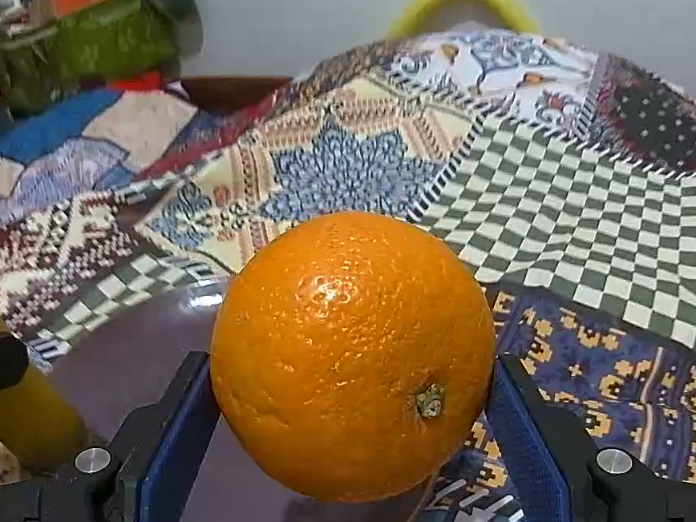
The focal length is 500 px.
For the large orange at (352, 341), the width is 0.060 metres.
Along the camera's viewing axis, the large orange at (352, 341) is 0.091 metres out.
